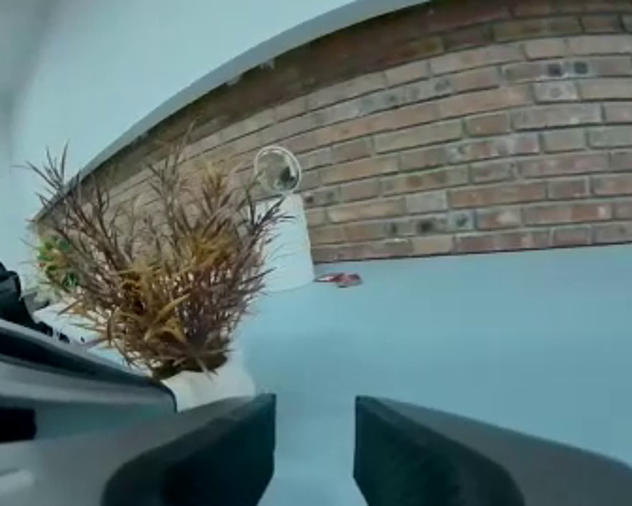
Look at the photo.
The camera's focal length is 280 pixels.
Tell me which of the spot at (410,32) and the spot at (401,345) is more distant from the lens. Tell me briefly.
The spot at (410,32) is deeper.
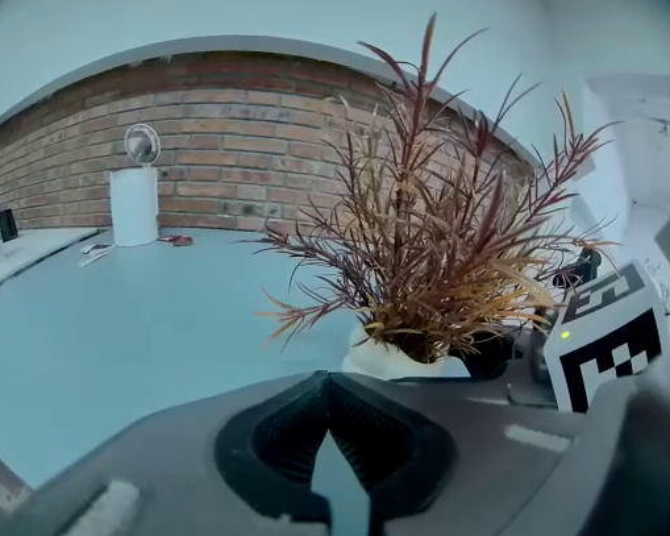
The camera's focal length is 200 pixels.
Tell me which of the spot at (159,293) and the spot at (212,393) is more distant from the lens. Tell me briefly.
The spot at (159,293) is deeper.
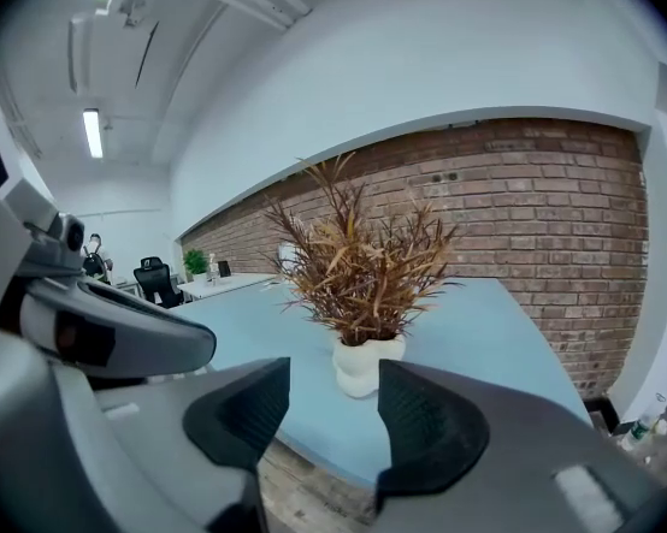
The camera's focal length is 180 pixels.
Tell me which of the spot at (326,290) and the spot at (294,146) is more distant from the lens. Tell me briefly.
The spot at (294,146) is deeper.
